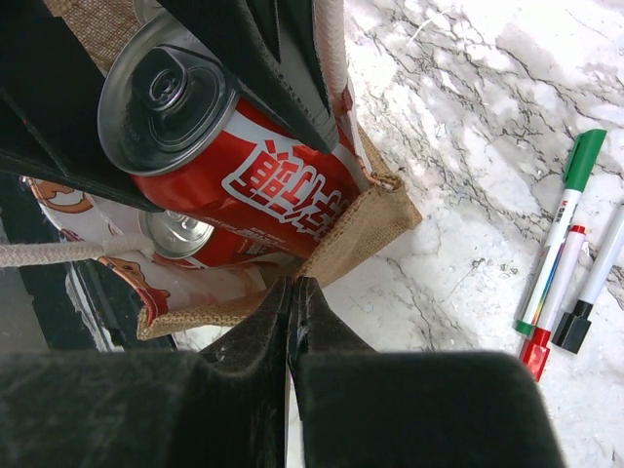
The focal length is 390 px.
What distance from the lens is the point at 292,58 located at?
9.6 centimetres

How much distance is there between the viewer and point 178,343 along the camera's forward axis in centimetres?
33.0

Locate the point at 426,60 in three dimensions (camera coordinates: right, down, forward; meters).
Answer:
(0.085, -0.131, 0.286)

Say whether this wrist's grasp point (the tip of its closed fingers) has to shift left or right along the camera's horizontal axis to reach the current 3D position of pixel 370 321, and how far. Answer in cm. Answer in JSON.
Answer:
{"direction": "right", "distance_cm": 4.9}

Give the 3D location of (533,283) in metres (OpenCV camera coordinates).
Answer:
(0.146, 0.031, 0.253)

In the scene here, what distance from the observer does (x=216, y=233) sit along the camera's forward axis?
19.6cm

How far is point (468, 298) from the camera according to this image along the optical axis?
0.269 m

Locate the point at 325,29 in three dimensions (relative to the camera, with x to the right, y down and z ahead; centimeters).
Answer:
(0.3, -6.0, 11.1)

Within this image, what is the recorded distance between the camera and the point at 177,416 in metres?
0.031

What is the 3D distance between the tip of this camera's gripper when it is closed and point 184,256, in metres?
0.078

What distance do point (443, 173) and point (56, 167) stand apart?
239 mm

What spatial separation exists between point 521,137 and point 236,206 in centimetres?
23.1

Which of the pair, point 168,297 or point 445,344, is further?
point 445,344

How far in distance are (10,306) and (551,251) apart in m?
0.483

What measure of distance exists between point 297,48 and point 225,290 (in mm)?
159

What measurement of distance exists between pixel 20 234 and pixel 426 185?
393 millimetres

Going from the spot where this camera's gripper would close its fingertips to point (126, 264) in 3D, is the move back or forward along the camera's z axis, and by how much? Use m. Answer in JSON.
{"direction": "forward", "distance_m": 0.029}

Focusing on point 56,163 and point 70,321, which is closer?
point 56,163

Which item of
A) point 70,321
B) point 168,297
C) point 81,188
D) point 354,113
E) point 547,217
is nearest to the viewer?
point 81,188

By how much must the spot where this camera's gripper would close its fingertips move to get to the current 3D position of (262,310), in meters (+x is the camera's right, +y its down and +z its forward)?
(-0.007, 0.002, -0.044)

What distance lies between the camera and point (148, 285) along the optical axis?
6.78 inches

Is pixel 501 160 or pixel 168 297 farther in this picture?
pixel 501 160

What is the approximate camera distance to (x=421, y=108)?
0.285 m

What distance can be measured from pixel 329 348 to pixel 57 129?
0.334 feet

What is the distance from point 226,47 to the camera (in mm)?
75

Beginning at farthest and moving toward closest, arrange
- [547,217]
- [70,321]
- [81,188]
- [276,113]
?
[70,321] > [547,217] > [81,188] > [276,113]

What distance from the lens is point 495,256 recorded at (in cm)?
26.6
